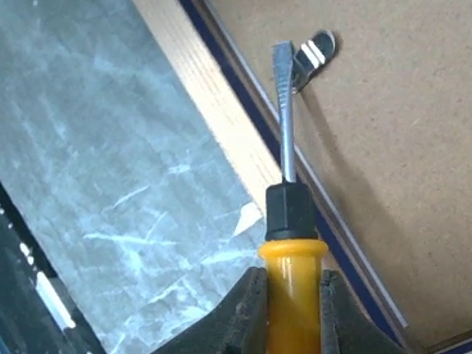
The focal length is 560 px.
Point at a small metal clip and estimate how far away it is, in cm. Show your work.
Location: (316, 53)
Edge pixels: (292, 76), (333, 35)
Size in the image = √((333 − 292)² + (76 − 35)²) = 58 px
Physical size ≈ 1.7 cm
Distance from the camera = focal length × physical size ÷ size in the image = 560 × 1.7 ÷ 58 = 16.4 cm
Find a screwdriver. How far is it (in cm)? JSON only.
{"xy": [293, 252], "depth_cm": 14.7}
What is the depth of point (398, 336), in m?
0.170
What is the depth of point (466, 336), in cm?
16.2
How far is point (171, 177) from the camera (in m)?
0.212
